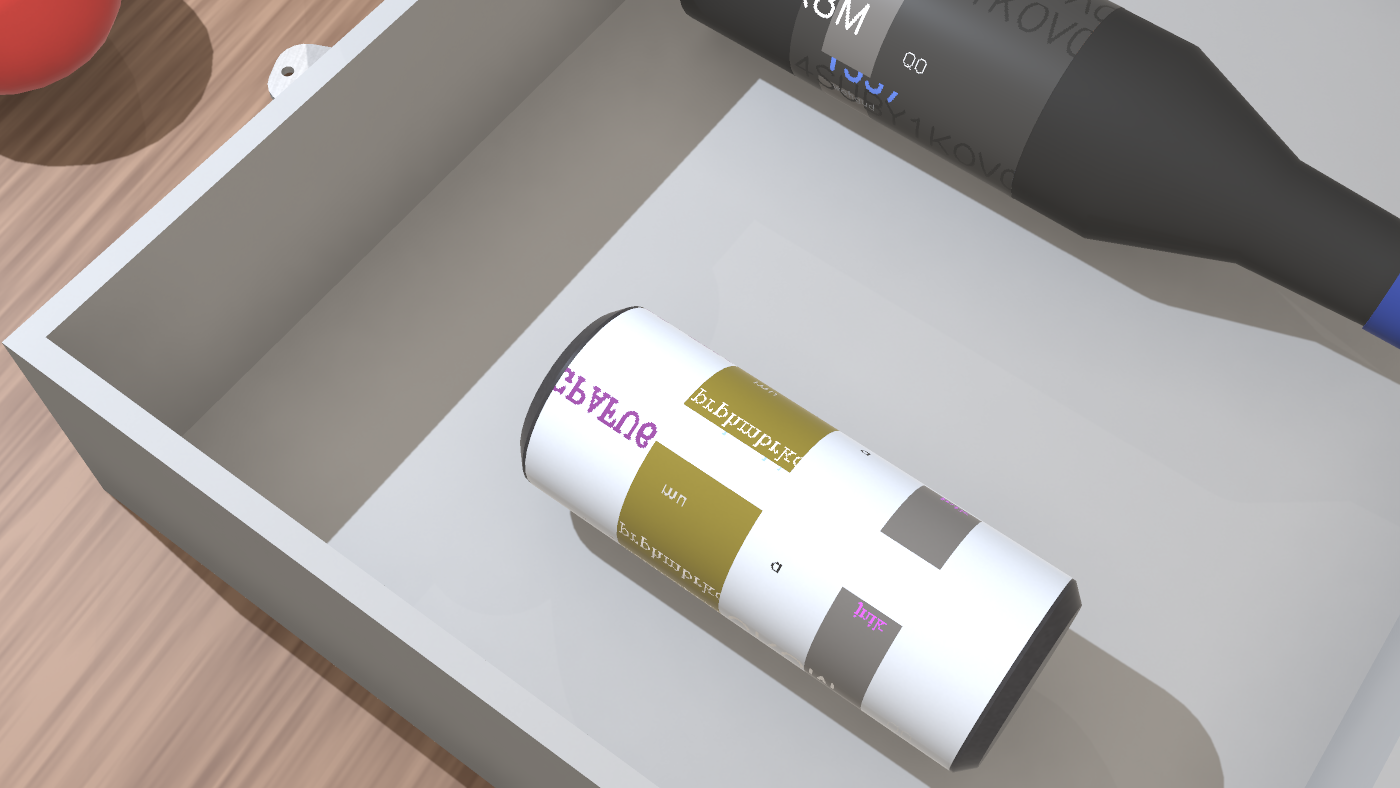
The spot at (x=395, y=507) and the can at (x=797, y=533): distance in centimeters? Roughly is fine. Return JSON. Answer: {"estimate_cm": 12}
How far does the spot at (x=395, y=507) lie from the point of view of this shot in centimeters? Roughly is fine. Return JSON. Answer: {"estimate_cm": 42}
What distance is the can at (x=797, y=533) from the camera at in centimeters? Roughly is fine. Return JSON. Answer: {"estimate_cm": 37}
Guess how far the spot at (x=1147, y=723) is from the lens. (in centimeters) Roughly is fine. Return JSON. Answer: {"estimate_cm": 40}
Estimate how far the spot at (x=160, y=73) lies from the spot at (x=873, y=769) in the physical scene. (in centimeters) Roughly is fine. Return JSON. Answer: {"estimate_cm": 30}
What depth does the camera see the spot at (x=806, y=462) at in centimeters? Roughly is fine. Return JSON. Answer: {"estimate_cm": 37}
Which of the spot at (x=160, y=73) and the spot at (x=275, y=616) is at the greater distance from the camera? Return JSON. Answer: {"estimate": "spot at (x=160, y=73)"}
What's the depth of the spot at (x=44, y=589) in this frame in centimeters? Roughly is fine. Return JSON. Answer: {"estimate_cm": 41}
